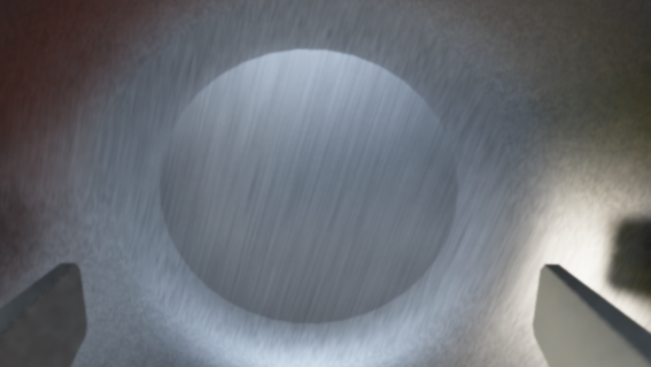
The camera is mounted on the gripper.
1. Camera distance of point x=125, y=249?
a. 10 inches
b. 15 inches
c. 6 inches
c
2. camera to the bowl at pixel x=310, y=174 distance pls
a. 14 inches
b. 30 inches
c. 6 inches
c
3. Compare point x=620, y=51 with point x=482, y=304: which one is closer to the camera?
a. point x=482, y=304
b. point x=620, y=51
b
